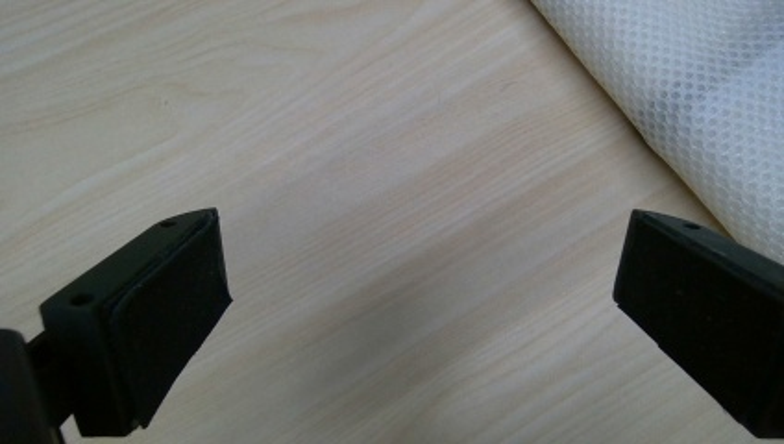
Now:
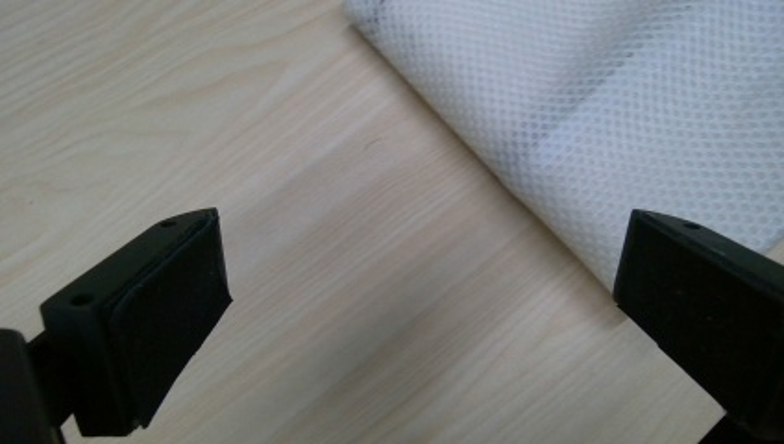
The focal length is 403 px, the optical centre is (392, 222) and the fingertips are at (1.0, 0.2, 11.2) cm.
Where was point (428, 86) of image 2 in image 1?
[572, 30]
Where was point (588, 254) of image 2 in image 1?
[741, 226]
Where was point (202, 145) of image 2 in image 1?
[337, 66]
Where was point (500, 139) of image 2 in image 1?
[652, 92]
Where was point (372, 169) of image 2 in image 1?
[507, 111]
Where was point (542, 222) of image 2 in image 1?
[685, 184]
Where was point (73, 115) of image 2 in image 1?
[210, 22]
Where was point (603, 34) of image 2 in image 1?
out of view
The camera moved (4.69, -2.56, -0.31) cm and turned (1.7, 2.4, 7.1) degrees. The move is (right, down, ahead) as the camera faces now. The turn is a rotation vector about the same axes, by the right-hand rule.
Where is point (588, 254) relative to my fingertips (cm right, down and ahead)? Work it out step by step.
Same point in image 1: (741, 226)
Lens distortion: small
Corrected for the turn = (741, 226) rotated by (-1.7, -2.4, -7.1) degrees = (711, 197)
Parallax in x = 711 - 588 = 123 px
Pixels from centre = 711 - 392 = 319 px
Depth = (focal length × move right - pixels from centre × move ahead) / parallax = (403 × 4.69 - 319 × (-0.31)) / 123 = (1890.07 - (-98.89)) / 123 = 1988.96 / 123 = 16.2 cm
Right of the camera = (x - centre x) × depth / focal length = (588 - 392) × 16.2 / 403 = 7.9 cm
Down from the camera = (y - centre y) × depth / focal length = (254 - 222) × 16.2 / 403 = 1.3 cm
Offset = (right, down, depth) - fingertips = (7.9, 1.3, 16.2) - (1.0, 0.2, 11.2) = (6.9, 1.1, 5.0) cm
Between the fingers? no
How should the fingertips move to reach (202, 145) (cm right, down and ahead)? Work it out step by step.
Same point in image 1: (337, 66)
Lens distortion: small
Corrected for the turn = (337, 66) rotated by (-1.7, -2.4, -7.1) degrees = (302, 87)
Parallax in x = 302 - 202 = 100 px
Pixels from centre = 302 - 392 = -90 px
Depth = (focal length × move right - pixels from centre × move ahead) / parallax = (403 × 4.69 - (-90) × (-0.31)) / 100 = (1890.07 - 27.9) / 100 = 1862.17 / 100 = 18.6 cm
Right of the camera = (x - centre x) × depth / focal length = (202 - 392) × 18.6 / 403 = -8.8 cm
Down from the camera = (y - centre y) × depth / focal length = (145 - 222) × 18.6 / 403 = -3.6 cm
Offset = (right, down, depth) - fingertips = (-8.8, -3.6, 18.6) - (1.0, 0.2, 11.2) = (-9.8, -3.8, 7.4) cm
Between the fingers? no
